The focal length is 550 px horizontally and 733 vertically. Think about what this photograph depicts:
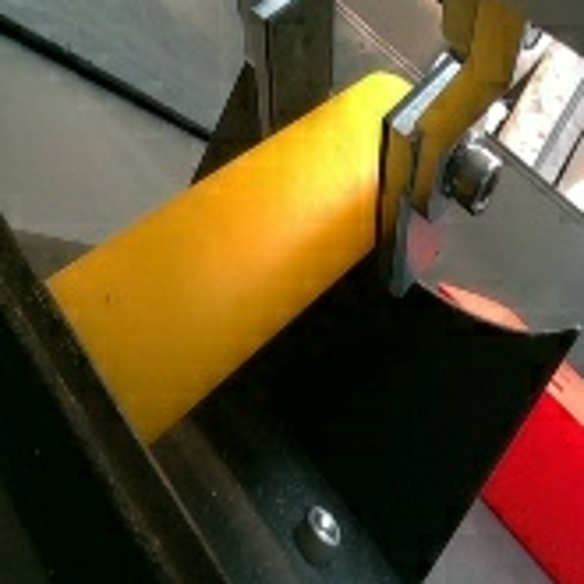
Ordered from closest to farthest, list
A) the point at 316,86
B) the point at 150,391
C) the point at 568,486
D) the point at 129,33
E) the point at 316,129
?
the point at 150,391 < the point at 316,129 < the point at 316,86 < the point at 568,486 < the point at 129,33

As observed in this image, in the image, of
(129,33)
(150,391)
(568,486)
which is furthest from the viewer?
(129,33)

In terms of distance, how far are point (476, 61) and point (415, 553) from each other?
3.78 inches

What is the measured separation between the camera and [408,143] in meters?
0.11

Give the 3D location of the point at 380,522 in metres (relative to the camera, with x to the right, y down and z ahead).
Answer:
(0.025, 0.048, 0.151)

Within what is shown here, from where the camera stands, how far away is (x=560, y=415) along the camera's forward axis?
240 mm

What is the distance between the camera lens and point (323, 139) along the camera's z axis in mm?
127

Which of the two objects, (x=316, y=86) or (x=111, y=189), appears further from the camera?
(x=111, y=189)

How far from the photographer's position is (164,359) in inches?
4.15

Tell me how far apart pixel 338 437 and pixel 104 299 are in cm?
8.0

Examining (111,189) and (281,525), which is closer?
(281,525)

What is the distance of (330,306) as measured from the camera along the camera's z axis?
16.2 centimetres

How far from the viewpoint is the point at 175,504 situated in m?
0.06

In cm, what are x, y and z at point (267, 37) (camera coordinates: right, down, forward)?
(-0.6, -4.4, 12.9)

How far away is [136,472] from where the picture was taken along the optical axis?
0.214 feet

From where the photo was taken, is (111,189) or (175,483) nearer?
(175,483)

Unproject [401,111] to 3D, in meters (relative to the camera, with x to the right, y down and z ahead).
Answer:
(0.022, -0.027, 0.112)

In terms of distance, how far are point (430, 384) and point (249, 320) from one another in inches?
2.23

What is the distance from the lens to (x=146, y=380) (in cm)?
10.4

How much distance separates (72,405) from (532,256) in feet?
1.79

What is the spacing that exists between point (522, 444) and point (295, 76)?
177mm

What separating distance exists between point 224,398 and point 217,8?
0.36 metres

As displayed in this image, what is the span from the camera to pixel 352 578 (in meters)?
0.14
